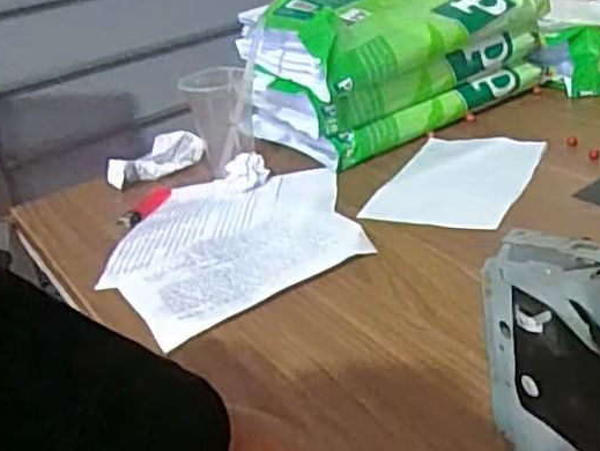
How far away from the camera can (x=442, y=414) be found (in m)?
0.495

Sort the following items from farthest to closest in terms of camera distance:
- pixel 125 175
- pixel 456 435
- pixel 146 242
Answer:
pixel 125 175 > pixel 146 242 > pixel 456 435

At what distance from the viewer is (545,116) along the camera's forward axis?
905mm

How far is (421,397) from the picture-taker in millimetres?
511

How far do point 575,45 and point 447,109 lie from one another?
0.202 metres

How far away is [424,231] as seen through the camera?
0.700 meters

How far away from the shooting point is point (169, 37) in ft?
4.804

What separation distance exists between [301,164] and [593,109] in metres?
0.391

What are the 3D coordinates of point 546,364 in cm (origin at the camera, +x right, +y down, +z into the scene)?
(11.6, 6.5, 34.3)

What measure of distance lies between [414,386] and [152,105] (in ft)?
3.518

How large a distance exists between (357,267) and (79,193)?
401 millimetres

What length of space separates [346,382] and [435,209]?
0.246 m

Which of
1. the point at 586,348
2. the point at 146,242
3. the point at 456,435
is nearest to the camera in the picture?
the point at 586,348

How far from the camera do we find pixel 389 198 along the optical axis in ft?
2.494

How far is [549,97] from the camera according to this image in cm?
95.0

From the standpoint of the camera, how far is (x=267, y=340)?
1.951ft

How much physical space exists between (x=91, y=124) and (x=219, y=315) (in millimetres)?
906

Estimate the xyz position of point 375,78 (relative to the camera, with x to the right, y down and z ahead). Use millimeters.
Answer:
(81, -159, 779)

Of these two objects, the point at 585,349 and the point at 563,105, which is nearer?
the point at 585,349

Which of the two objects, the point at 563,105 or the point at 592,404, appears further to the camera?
the point at 563,105

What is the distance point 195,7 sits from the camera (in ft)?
4.768

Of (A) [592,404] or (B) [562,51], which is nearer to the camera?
(A) [592,404]

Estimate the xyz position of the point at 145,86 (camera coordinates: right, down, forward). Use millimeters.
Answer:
(-296, -274, 1460)
